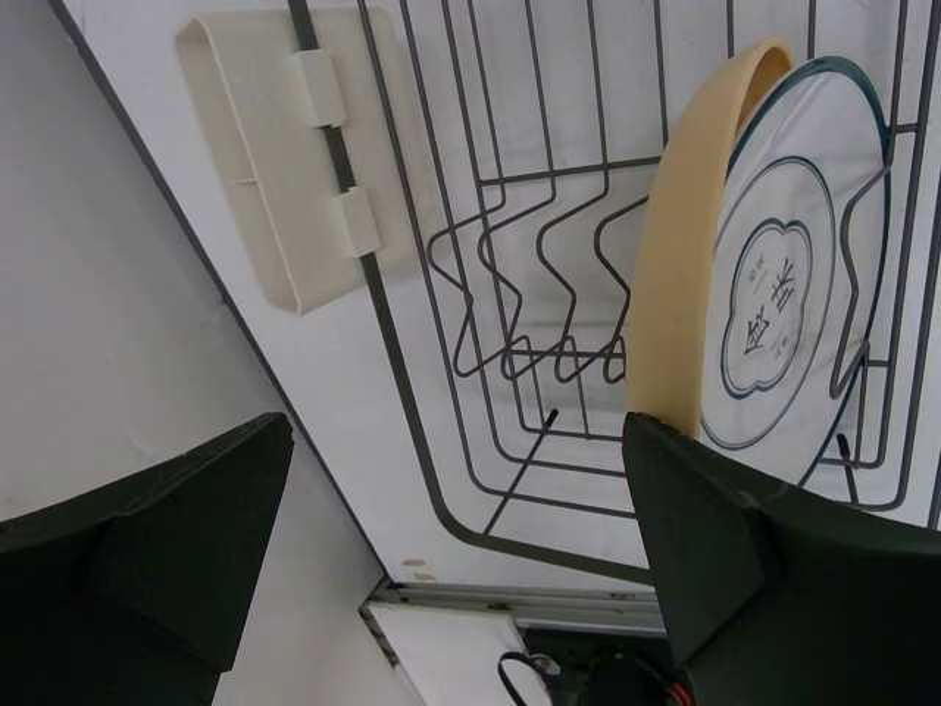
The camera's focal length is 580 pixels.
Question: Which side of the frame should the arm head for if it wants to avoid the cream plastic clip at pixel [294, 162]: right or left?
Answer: Right.

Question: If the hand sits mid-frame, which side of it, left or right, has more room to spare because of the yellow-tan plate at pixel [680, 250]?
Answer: Left.

